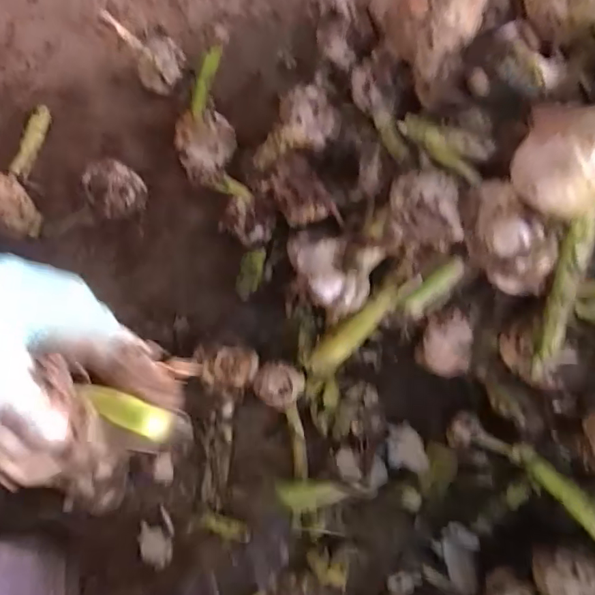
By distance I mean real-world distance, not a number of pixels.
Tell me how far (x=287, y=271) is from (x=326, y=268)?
0.093 meters

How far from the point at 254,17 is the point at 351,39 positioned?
6.66 inches

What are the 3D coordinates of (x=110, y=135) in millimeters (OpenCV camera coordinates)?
(-171, -147, 452)

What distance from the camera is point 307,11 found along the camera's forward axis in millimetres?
482

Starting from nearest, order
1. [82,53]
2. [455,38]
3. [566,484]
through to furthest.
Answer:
[455,38]
[566,484]
[82,53]

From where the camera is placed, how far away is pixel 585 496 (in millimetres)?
293

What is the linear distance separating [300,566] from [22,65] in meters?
0.499

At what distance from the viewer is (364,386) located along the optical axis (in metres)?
0.383

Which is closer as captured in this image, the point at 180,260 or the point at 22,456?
the point at 22,456

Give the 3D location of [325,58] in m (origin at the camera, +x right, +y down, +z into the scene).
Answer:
(0.021, -0.181, 0.379)

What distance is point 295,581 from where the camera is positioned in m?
0.345

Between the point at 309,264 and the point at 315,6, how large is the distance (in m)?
0.300

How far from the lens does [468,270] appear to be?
33.3cm

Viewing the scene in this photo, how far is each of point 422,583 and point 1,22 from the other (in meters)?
0.613

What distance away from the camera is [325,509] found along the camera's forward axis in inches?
14.24

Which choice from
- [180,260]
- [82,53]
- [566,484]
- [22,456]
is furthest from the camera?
[82,53]

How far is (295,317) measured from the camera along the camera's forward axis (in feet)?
1.319

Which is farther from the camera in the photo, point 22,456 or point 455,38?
point 455,38

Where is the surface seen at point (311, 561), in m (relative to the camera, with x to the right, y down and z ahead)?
(0.009, 0.187, 0.346)

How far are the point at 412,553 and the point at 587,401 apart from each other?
16.8 cm

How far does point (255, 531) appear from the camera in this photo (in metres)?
0.358

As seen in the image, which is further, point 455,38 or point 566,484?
point 566,484

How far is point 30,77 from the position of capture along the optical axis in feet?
1.501
